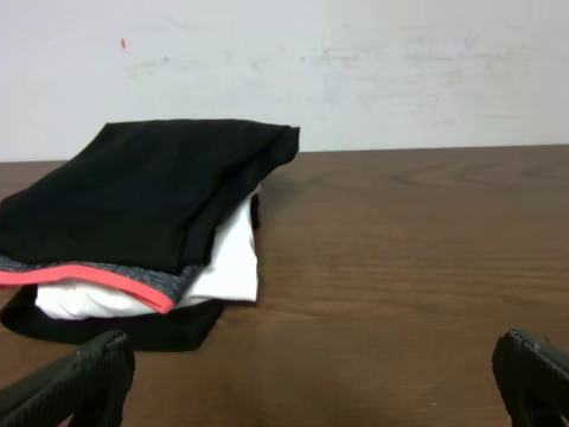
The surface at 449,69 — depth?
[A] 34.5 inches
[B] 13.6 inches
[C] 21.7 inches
C
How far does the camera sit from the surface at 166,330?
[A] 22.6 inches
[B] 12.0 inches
B
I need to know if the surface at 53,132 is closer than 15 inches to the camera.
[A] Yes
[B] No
B
